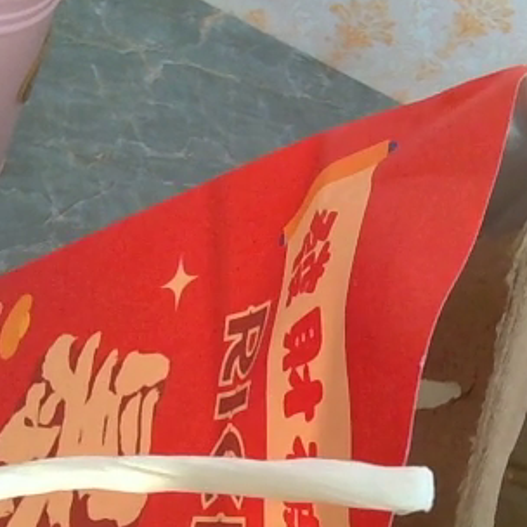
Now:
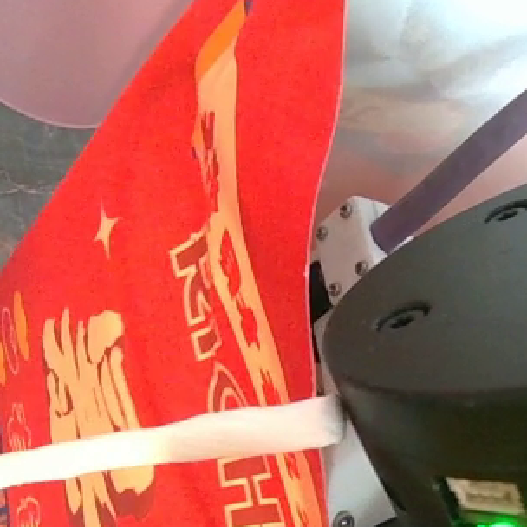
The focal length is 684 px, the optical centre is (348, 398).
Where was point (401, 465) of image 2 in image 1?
moved
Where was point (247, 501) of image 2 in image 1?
moved
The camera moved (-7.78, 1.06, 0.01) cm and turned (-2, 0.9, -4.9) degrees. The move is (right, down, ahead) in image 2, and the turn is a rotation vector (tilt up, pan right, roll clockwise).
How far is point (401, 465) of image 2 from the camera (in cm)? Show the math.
In image 1: it moved, so can't triangulate
Estimated depth: about 6.3 cm
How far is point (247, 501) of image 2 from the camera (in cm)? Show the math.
In image 1: it moved, so can't triangulate
Estimated depth: about 11.6 cm
